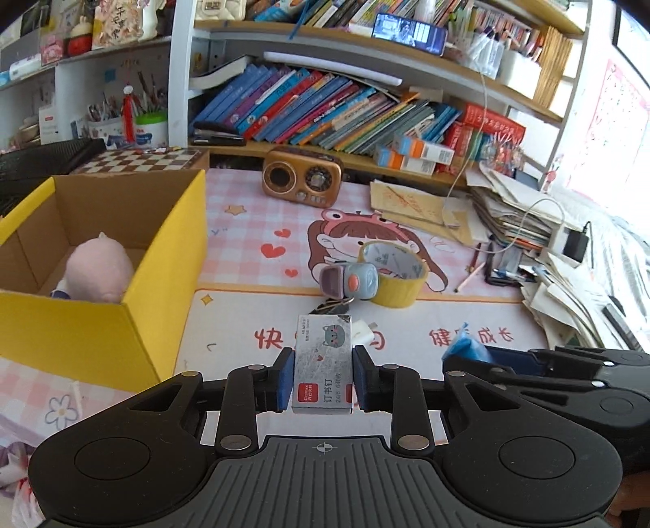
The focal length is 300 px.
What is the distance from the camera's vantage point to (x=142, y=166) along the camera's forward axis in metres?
0.46

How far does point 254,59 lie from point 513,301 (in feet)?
2.29

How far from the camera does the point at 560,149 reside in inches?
22.25

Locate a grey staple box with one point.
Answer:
(323,363)

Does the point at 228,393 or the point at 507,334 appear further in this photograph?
the point at 507,334

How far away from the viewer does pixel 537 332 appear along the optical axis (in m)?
0.37

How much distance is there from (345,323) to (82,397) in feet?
0.81

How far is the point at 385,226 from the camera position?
51.2cm

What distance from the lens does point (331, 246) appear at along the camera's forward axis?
434 millimetres

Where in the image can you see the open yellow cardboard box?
[134,308]

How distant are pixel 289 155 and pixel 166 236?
1.012 ft

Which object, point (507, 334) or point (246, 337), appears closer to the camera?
point (246, 337)

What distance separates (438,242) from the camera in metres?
0.51

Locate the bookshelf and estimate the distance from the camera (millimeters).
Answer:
[325,109], 608 millimeters

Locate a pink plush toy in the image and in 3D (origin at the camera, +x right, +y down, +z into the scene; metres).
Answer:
[99, 269], at (-0.214, -0.010, 0.229)

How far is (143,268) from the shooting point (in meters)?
0.17

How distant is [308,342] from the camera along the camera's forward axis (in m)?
0.15

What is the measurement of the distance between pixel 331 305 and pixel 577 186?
1341 mm

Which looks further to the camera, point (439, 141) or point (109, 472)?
point (439, 141)

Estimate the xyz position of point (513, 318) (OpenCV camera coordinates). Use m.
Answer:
(0.274, 0.055, 0.383)

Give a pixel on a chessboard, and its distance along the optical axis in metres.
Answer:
(142, 159), 0.484 metres

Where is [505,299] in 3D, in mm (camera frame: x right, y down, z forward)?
(278, 29, 415)

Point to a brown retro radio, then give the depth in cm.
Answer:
(302, 178), 48.4 cm
